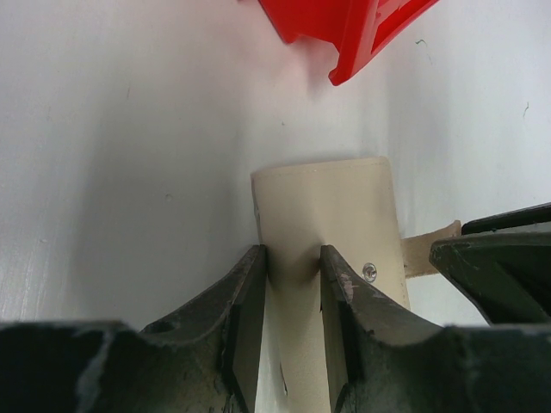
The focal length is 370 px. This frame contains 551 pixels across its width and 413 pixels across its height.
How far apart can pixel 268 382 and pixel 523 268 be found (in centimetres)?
10.5

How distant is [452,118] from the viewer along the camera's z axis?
0.232 metres

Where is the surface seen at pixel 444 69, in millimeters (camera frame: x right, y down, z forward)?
(108, -88, 231)

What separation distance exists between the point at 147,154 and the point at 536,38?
0.346 metres

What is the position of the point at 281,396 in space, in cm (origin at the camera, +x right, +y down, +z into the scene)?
(0.2, 7.9, 15.4)

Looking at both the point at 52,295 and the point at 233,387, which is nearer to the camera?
the point at 233,387

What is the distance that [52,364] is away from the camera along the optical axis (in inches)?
1.26

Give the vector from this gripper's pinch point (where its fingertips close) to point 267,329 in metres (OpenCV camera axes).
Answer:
(-0.010, 0.032, 0.004)

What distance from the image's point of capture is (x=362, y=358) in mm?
60

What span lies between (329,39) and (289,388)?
14.2 cm

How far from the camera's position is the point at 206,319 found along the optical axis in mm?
78

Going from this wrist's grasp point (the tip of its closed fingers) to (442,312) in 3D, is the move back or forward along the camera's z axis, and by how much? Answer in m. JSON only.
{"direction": "forward", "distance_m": 0.064}

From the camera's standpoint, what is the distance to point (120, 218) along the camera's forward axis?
127 mm

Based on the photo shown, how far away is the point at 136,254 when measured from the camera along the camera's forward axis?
129 millimetres

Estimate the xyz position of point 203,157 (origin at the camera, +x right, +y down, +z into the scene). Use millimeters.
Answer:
(-27, -19, 144)

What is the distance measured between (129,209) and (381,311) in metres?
0.090

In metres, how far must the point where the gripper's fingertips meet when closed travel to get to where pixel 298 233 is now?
0.009

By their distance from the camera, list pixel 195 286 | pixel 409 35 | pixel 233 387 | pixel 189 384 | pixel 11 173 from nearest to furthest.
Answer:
pixel 189 384 → pixel 233 387 → pixel 11 173 → pixel 195 286 → pixel 409 35

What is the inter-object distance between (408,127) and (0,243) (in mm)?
191

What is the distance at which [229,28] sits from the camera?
0.153 m

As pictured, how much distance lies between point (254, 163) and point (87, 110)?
62 mm

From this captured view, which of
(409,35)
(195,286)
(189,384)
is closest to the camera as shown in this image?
(189,384)

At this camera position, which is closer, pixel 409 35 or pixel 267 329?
pixel 267 329

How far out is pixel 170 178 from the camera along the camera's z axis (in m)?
0.137

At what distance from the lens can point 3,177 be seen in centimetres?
11.2

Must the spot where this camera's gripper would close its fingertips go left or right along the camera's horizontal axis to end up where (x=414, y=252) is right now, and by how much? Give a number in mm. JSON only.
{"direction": "right", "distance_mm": 60}

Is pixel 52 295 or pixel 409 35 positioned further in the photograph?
pixel 409 35
